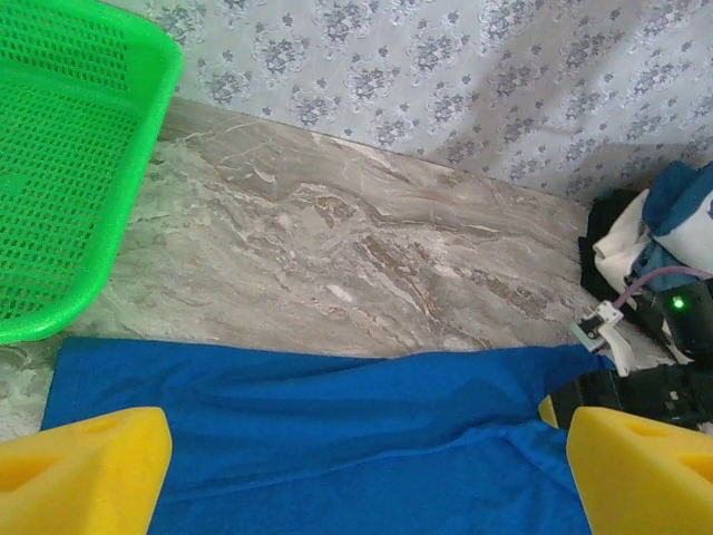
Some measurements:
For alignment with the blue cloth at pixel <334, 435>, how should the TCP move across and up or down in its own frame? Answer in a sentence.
It's 3.0 cm left and 24.9 cm down.
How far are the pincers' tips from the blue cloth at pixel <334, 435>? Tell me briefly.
Looks like 34.4 cm.
